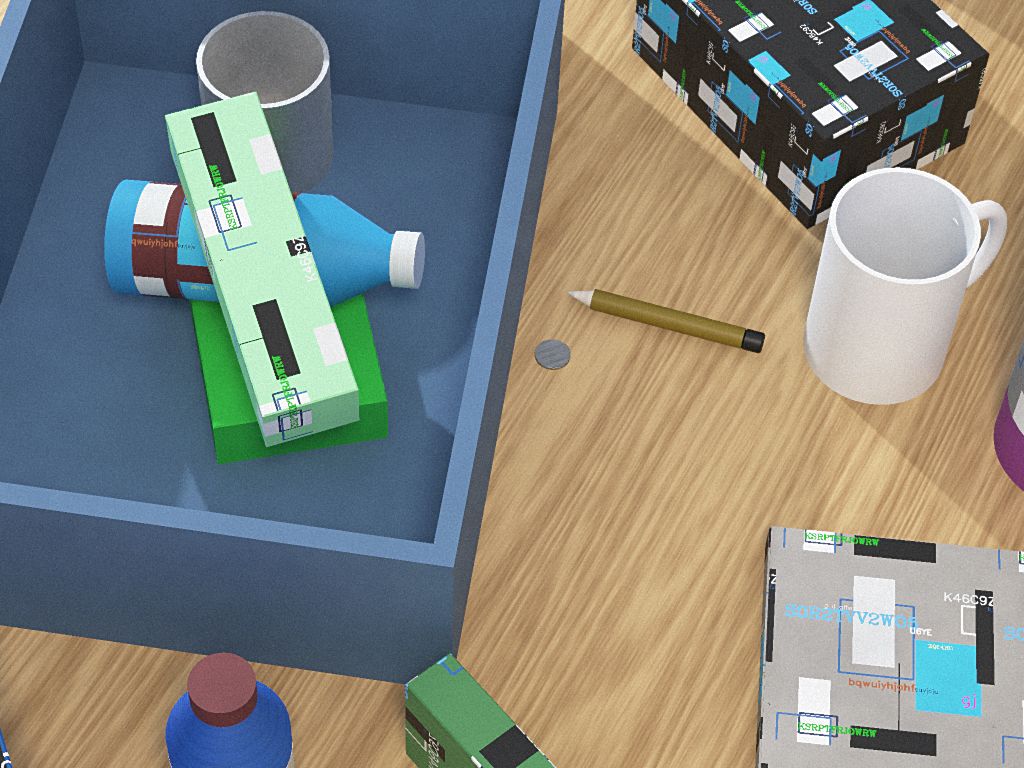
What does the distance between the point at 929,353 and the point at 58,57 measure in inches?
20.84

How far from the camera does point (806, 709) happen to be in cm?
119.7

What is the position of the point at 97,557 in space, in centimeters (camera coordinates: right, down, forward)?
(-20.1, 8.4, 116.2)

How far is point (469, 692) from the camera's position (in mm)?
1135

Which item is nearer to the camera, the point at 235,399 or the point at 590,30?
the point at 235,399

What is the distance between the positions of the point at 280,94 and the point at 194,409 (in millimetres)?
223

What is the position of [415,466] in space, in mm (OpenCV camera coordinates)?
(-52, 44, 1294)

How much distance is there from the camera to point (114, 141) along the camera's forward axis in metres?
1.42

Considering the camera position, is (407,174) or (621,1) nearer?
(407,174)

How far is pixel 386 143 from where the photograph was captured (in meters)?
1.43

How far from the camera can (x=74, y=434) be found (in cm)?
129.9

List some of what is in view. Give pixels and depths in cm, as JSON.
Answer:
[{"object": "coin", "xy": [552, 354], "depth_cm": 134.2}]

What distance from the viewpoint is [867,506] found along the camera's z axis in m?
1.29

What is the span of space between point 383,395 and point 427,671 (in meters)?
0.19

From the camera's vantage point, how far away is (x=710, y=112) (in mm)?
1436

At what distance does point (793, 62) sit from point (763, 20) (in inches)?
1.42

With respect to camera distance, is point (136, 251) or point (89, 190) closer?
point (136, 251)

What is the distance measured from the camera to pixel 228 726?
3.451ft
